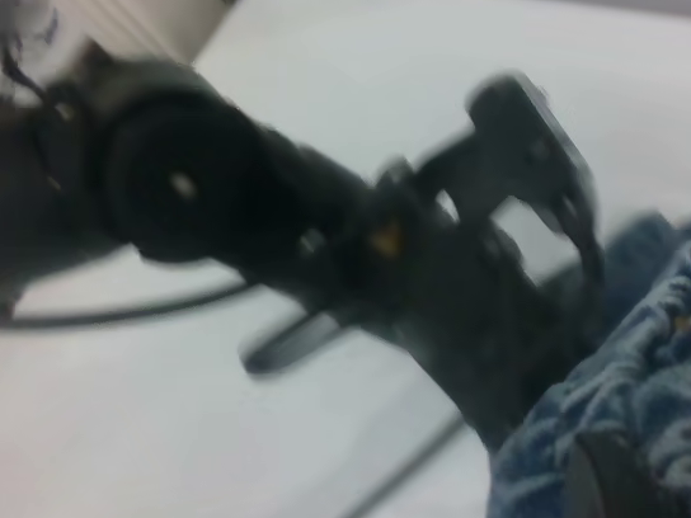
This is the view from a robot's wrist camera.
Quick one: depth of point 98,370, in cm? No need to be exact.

68 centimetres

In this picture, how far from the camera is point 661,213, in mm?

406 millimetres

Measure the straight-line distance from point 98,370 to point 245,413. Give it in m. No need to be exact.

0.20 metres

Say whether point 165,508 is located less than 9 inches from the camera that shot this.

no

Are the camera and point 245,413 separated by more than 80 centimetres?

no

